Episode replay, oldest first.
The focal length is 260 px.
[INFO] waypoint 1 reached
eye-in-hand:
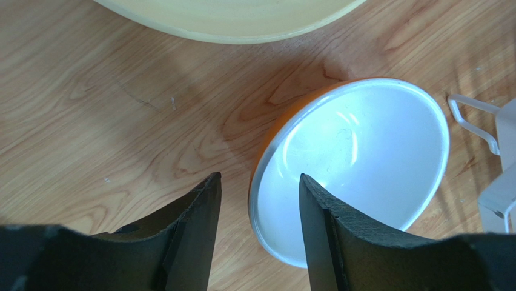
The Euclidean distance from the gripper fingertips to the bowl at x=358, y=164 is 7.8 cm.
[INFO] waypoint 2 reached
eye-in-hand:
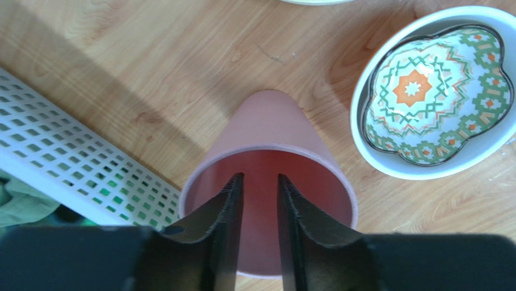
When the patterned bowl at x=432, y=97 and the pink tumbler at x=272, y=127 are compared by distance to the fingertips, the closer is the pink tumbler.
